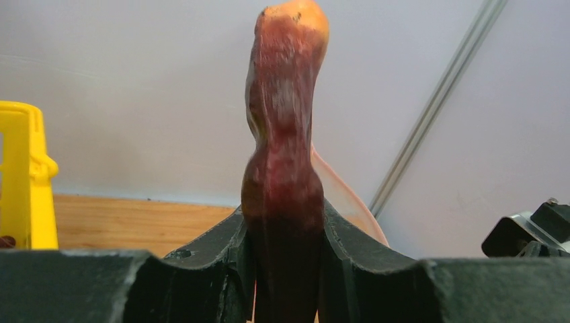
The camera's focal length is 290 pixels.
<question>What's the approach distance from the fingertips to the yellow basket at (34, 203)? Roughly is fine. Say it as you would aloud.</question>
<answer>thirty-nine millimetres</answer>
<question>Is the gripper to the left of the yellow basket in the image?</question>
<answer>no</answer>
